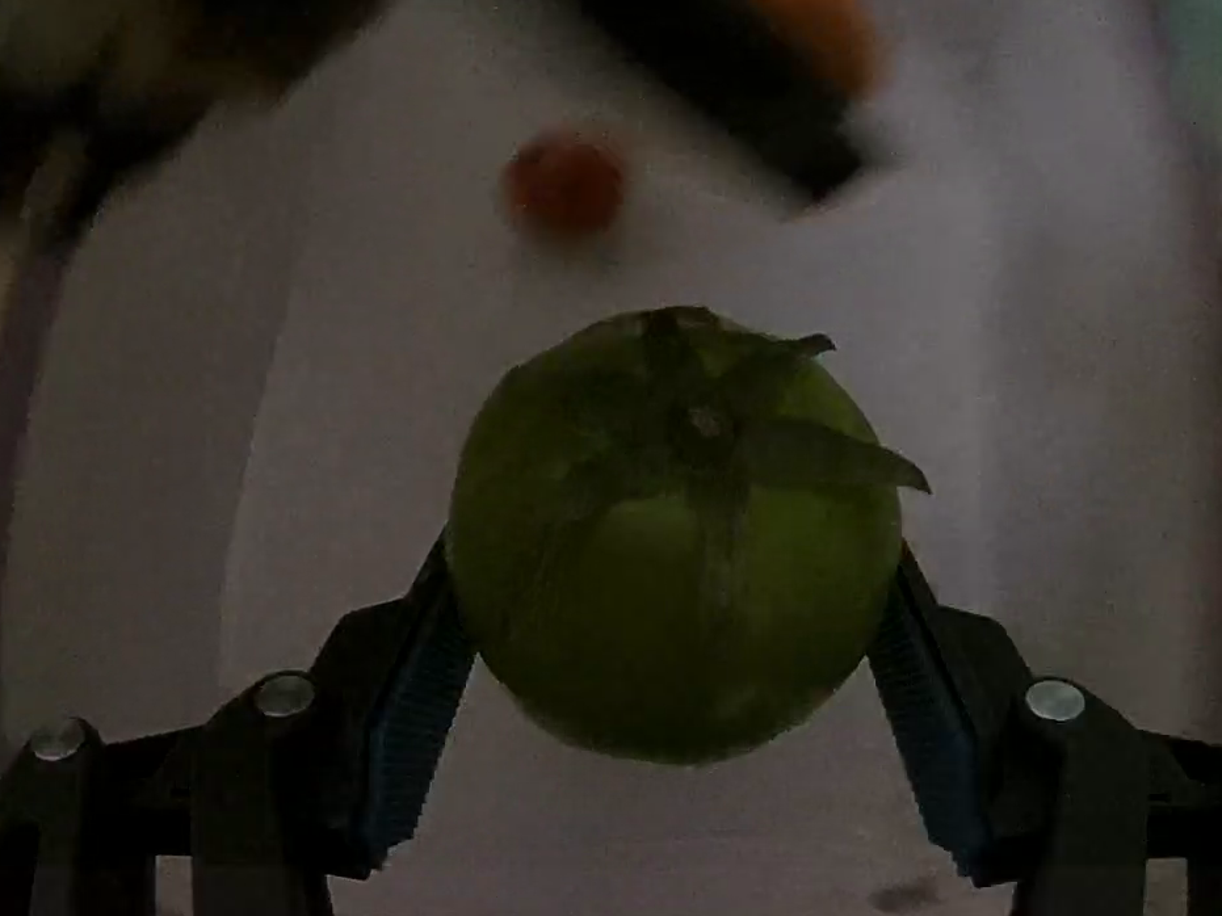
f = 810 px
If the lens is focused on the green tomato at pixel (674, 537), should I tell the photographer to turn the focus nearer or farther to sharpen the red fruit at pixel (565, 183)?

Farther.

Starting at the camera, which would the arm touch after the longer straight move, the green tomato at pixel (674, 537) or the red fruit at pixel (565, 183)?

The red fruit.

